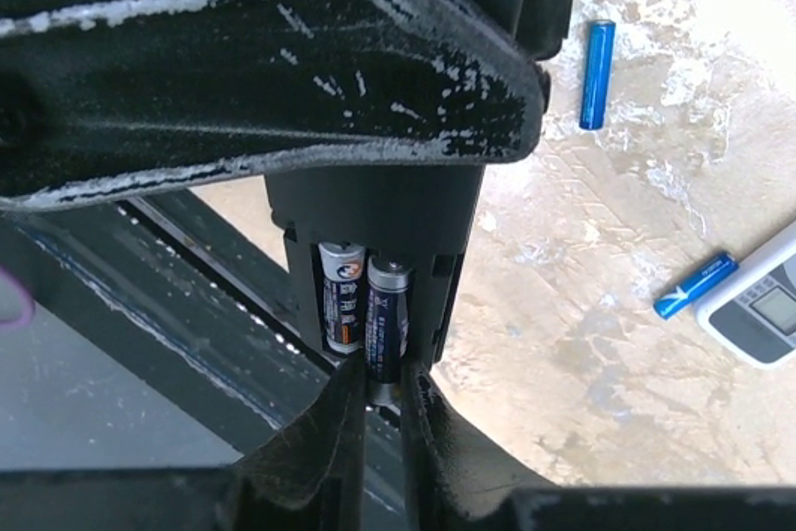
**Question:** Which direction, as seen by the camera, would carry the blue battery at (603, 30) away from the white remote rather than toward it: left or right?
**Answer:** left

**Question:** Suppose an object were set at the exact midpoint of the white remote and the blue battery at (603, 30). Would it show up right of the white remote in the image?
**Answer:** no

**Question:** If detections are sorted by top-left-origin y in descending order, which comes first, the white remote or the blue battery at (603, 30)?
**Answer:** the white remote

